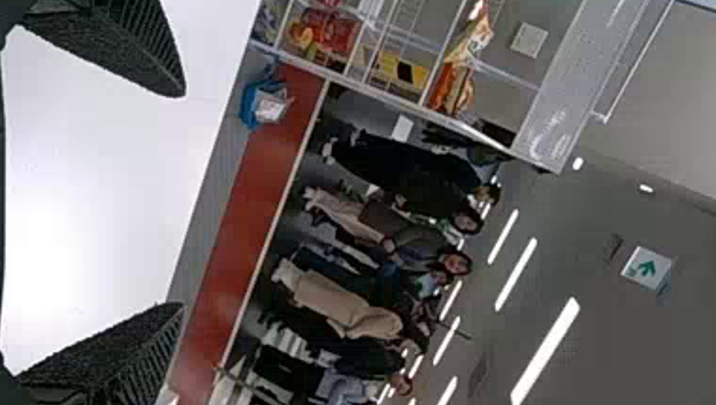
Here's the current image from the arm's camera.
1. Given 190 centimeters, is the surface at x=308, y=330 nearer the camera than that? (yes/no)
no
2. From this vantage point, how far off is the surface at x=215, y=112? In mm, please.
The distance between the lens and the surface at x=215, y=112 is 507 millimeters.
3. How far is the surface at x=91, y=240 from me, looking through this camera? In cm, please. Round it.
The surface at x=91, y=240 appears at a camera distance of 41 centimeters.
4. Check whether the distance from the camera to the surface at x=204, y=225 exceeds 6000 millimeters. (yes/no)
no
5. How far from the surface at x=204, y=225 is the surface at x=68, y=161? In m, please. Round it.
From the surface at x=68, y=161 to the surface at x=204, y=225 it is 2.13 meters.
